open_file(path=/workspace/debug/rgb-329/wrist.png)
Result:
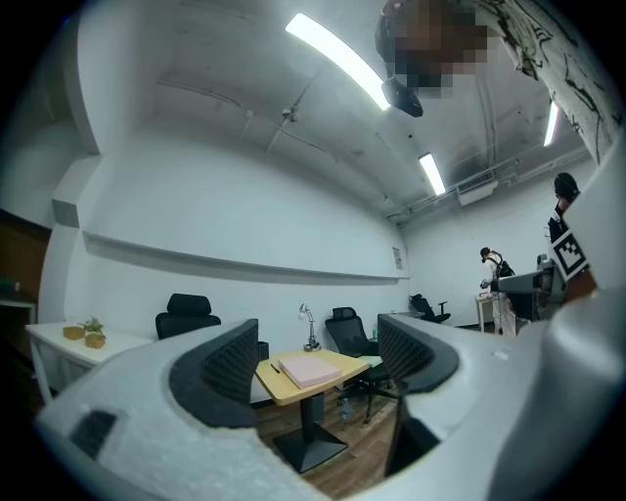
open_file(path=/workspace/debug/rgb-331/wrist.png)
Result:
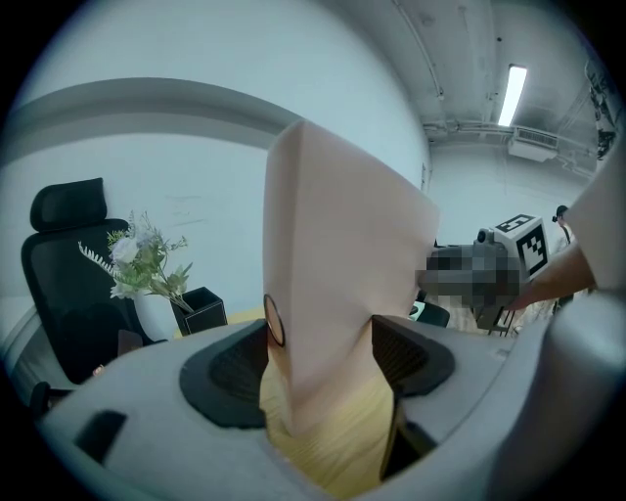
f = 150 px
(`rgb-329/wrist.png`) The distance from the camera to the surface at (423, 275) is 335 cm.
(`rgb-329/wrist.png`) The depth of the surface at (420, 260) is 350 cm.
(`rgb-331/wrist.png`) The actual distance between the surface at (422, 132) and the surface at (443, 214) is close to 180 cm.
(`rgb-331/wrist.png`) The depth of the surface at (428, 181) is 273 cm.
